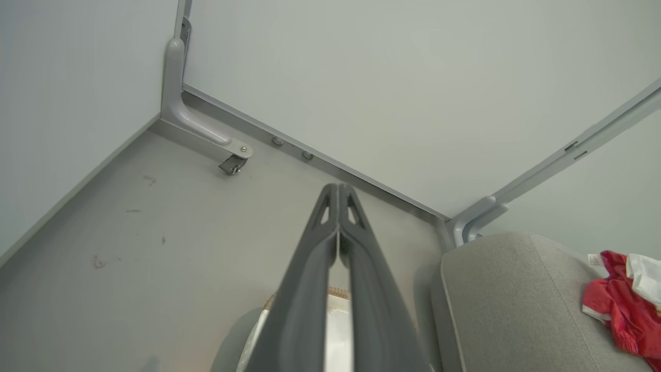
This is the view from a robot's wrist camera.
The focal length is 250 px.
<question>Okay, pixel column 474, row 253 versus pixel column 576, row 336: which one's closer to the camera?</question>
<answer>pixel column 576, row 336</answer>
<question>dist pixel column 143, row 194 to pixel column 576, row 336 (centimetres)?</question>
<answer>81.7 cm</answer>
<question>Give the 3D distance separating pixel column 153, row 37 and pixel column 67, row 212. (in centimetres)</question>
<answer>33.3 cm</answer>
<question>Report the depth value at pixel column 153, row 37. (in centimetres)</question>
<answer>38.1 cm</answer>
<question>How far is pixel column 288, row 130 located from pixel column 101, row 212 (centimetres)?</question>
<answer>44.0 cm</answer>
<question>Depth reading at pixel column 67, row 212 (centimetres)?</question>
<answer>40.9 cm</answer>
